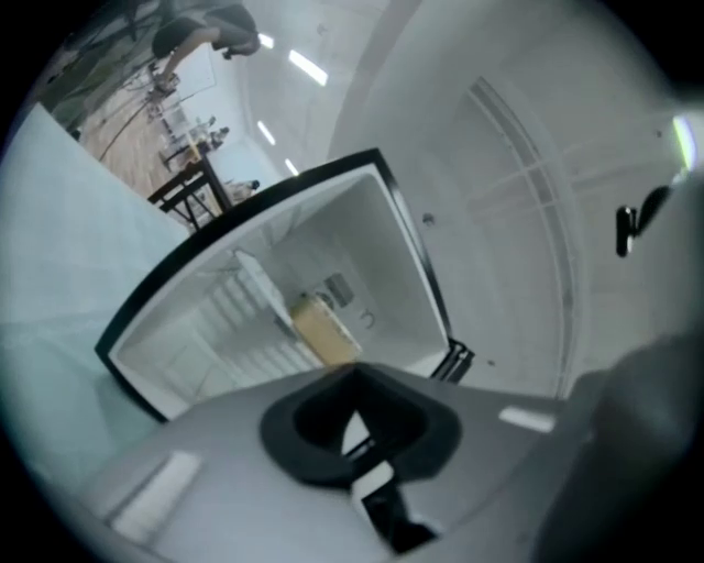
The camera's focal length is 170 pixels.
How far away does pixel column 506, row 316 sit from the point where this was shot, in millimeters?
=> Approximately 2178 mm
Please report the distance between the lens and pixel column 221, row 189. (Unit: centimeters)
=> Approximately 72.8 cm
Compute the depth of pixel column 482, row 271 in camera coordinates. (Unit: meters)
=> Approximately 2.211 m
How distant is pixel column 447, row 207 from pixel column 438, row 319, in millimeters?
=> Approximately 2480 mm
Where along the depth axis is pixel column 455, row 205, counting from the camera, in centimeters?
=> Approximately 199.9 cm
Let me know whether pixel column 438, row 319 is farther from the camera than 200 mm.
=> Yep
